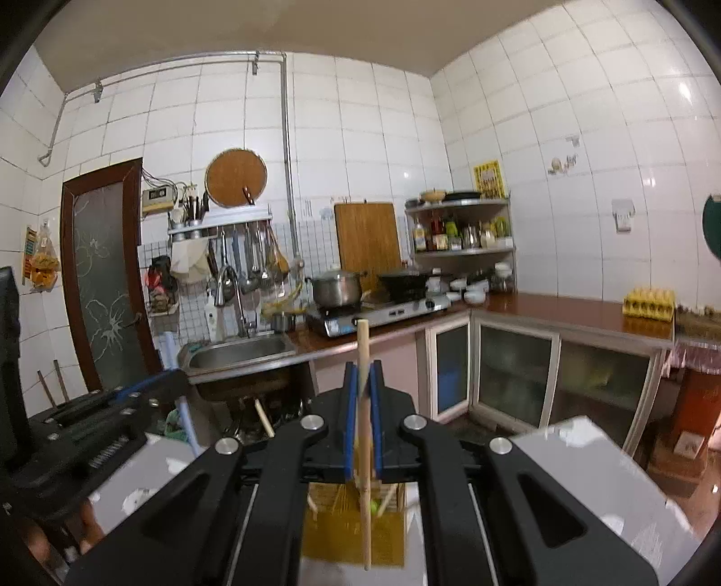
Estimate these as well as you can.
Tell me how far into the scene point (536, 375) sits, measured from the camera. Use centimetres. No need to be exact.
112 centimetres.

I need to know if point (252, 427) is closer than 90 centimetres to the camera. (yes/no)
No.

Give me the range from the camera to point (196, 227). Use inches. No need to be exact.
49 inches.

